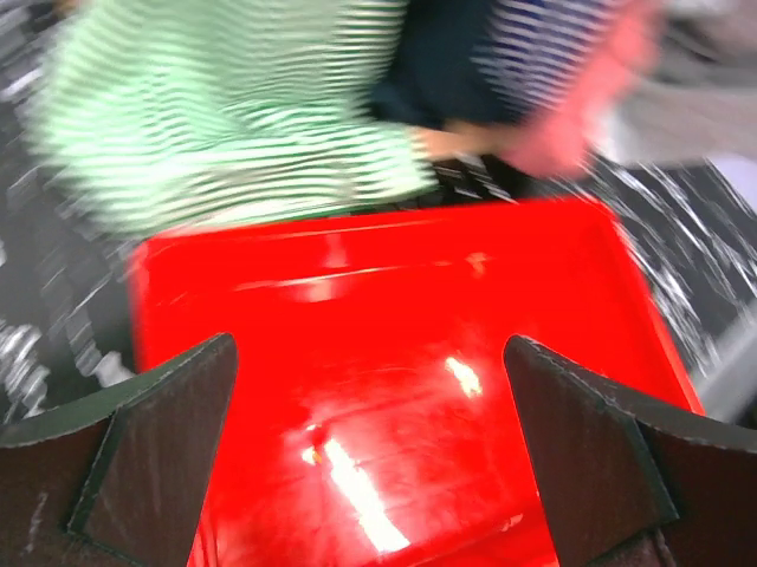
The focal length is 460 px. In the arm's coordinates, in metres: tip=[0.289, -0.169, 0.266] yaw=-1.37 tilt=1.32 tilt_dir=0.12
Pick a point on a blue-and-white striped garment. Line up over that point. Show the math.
Blue-and-white striped garment: pixel (537, 46)
Spot straight below the gripper: (290, 439)
Offset right in the picture: about 0.136 m
Offset up in the picture: about 0.260 m
Picture right, in the arm's axes = (cos(yaw), sin(yaw)) = (cos(-1.37), sin(-1.37)) = (0.199, -0.980)
Picture up, in the arm's axes = (-sin(yaw), cos(yaw)) = (0.980, 0.199)
Move = offset right * picture right + offset up * picture up = 0.136 * (0.199, -0.980) + 0.260 * (0.980, 0.199) = (0.282, -0.082) m
Target = tip + move = (0.289, -0.169) + (0.282, -0.082) = (0.571, -0.251) m
Length of the move = sqrt(0.282^2 + (-0.082)^2) = 0.294 m
Lined up to begin with (within 0.02 m)? 0.294 >= 0.02, so no
